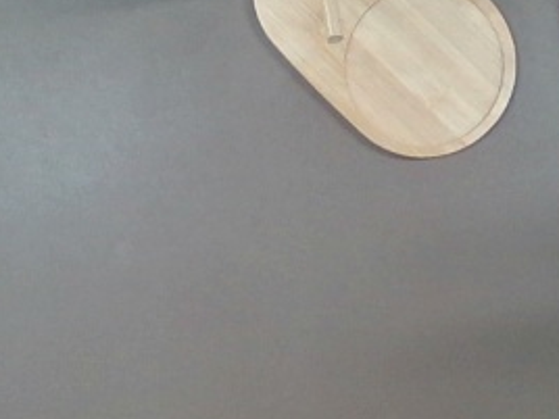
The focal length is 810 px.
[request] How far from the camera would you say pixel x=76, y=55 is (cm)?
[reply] 62.5 centimetres
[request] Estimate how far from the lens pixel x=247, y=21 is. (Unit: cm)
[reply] 62.2 centimetres
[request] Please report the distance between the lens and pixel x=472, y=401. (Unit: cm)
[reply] 62.9 centimetres
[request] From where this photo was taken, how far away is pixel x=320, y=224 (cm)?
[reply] 62.6 centimetres
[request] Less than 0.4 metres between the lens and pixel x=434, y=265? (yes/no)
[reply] No
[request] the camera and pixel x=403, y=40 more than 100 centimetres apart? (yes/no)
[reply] No
